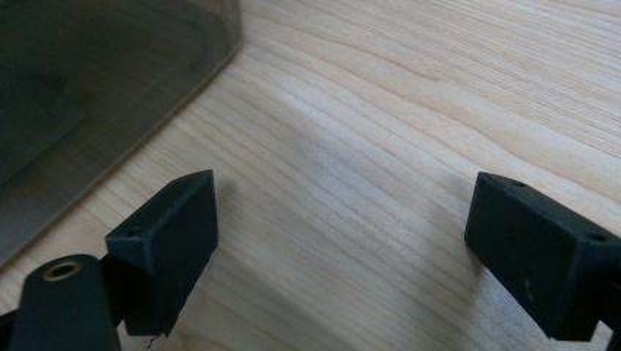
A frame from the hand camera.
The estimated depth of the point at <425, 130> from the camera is 5 inches.
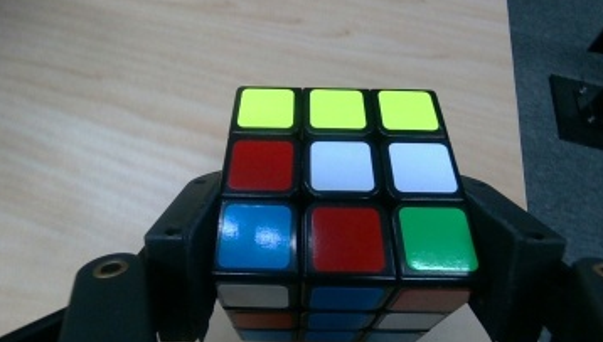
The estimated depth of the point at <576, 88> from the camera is 48 inches.
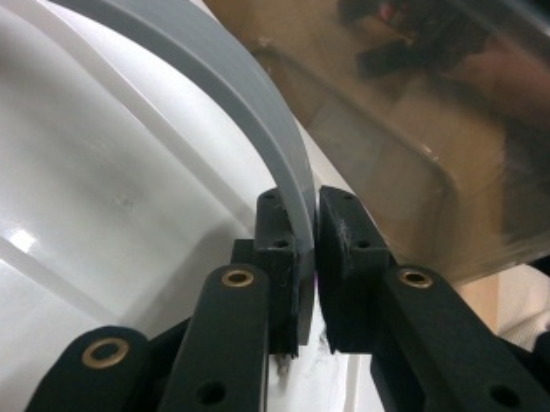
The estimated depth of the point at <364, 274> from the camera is 3 inches.
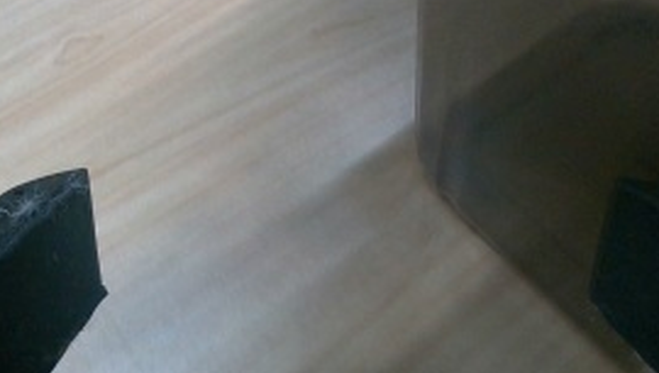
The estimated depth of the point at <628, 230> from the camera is 3 inches.
